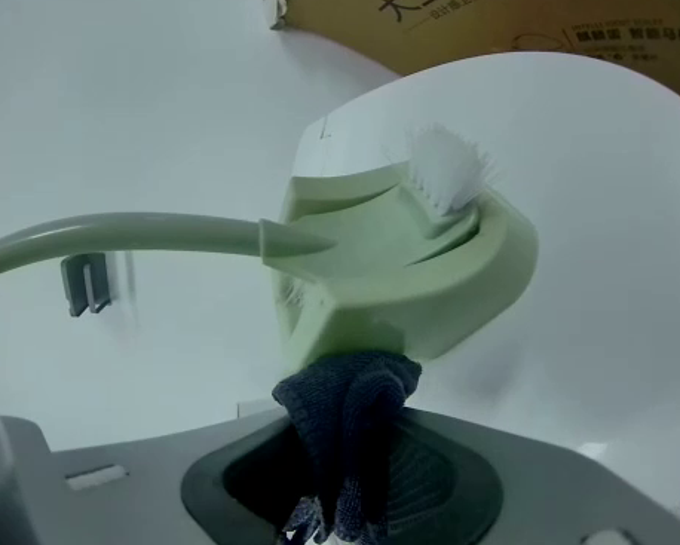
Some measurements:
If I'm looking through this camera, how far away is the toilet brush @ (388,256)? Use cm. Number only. 9.9
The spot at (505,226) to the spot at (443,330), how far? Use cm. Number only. 6.1
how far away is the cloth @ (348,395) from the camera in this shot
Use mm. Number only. 83
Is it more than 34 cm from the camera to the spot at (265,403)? yep
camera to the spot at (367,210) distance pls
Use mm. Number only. 118
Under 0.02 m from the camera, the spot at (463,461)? nope
